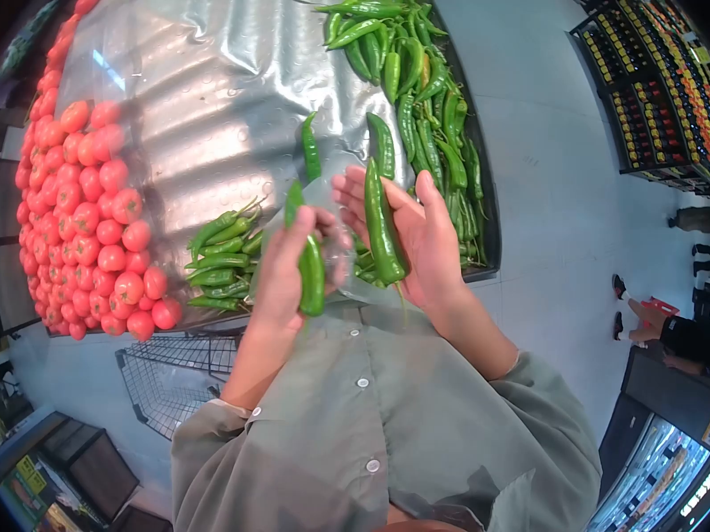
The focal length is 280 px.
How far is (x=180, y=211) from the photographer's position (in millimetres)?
469

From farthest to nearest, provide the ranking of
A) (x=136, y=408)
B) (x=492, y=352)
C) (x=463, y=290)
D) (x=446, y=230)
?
1. (x=136, y=408)
2. (x=492, y=352)
3. (x=463, y=290)
4. (x=446, y=230)

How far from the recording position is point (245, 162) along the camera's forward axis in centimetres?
43.8

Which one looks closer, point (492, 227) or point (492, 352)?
point (492, 352)

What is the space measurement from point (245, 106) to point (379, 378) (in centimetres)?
45.4

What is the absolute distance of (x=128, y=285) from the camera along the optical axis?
41.2cm

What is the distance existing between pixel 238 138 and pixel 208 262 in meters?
0.253

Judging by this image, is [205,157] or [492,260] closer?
[205,157]

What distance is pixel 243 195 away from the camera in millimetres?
468

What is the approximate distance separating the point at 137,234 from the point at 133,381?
0.887 meters

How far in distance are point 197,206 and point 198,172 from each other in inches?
2.81

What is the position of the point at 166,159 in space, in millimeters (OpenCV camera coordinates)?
(-360, -208, 405)

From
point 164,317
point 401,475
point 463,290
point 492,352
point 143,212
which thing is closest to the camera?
point 401,475

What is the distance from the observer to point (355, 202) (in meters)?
0.286

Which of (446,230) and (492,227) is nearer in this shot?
(446,230)

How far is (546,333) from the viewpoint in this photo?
150.0 cm

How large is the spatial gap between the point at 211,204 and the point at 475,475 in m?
0.568

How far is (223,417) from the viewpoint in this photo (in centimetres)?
28.4

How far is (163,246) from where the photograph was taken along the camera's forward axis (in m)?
0.493

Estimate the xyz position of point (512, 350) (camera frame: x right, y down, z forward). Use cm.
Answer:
(22.0, 11.6, 32.4)

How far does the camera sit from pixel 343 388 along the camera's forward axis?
262 millimetres

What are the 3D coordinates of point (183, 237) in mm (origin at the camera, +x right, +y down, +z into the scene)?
(-360, -63, 495)

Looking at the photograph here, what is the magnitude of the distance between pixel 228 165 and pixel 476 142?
1.692 ft
